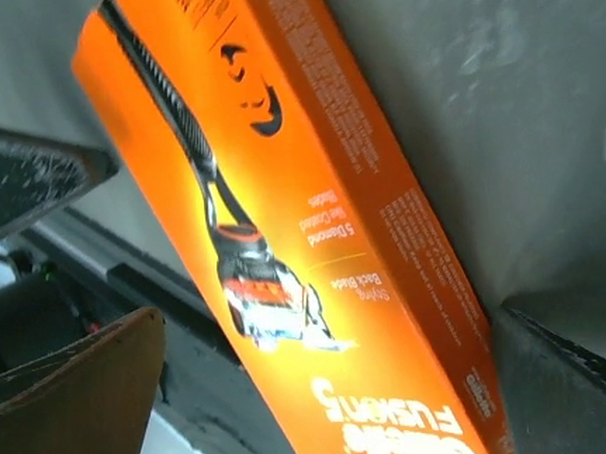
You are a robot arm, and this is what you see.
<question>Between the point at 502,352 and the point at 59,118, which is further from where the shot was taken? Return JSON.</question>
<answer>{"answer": "point at 59,118"}</answer>
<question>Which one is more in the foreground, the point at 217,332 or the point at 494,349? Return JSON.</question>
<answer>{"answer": "point at 494,349"}</answer>
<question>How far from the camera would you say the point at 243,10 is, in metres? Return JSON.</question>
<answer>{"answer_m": 0.129}</answer>
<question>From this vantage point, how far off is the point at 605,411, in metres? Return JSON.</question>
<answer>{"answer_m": 0.084}</answer>
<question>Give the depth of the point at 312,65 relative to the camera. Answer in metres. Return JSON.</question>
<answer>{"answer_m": 0.133}</answer>
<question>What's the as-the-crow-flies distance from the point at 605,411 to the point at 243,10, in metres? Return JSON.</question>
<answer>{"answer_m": 0.110}</answer>
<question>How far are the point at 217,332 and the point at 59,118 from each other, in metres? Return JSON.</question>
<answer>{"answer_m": 0.138}</answer>
